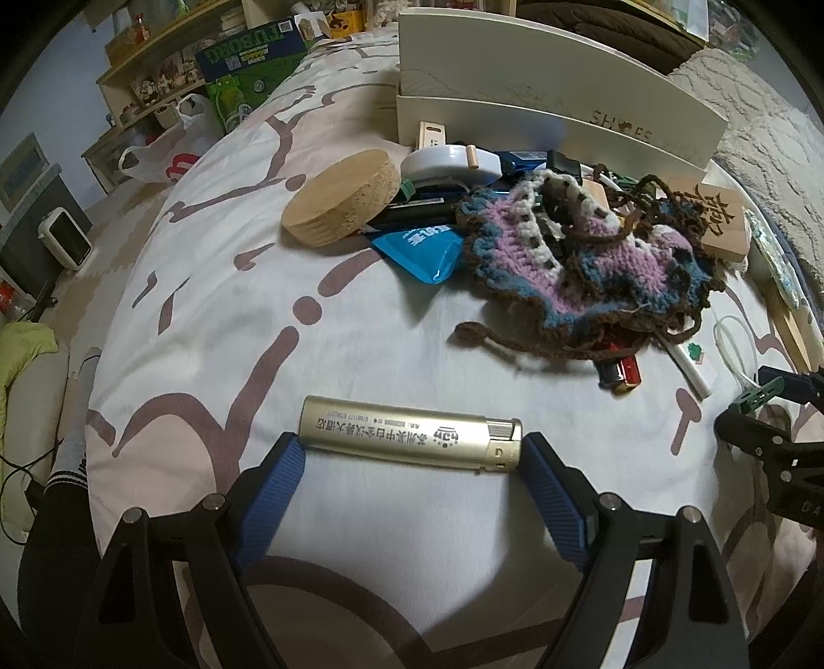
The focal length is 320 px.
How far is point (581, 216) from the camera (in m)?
0.12
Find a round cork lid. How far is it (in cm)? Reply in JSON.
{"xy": [343, 198], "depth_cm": 12.8}
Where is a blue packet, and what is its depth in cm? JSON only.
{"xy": [423, 252], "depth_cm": 13.6}
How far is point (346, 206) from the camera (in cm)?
12.8
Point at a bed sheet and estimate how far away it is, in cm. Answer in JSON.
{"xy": [217, 288], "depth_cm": 14.0}
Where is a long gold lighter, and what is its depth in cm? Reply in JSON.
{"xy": [410, 435], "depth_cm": 10.5}
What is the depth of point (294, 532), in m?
0.09
